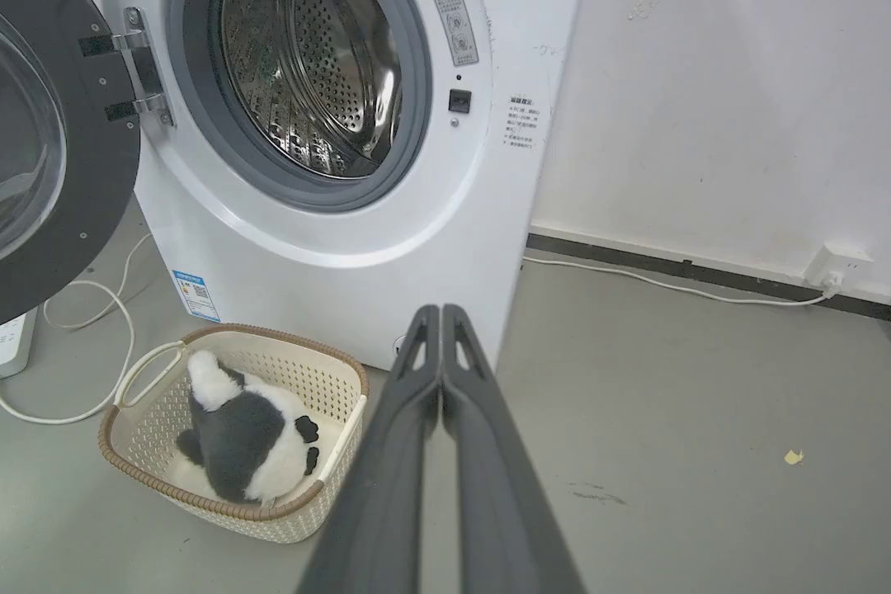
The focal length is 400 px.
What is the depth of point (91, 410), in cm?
64.9
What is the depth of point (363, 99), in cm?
81.2
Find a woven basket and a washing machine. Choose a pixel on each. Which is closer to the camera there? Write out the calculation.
Woven basket: pixel (291, 361), depth ≈ 61.4 cm
Washing machine: pixel (318, 129), depth ≈ 77.3 cm
Depths: 61.4 < 77.3
Answer: woven basket
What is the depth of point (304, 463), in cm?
54.0
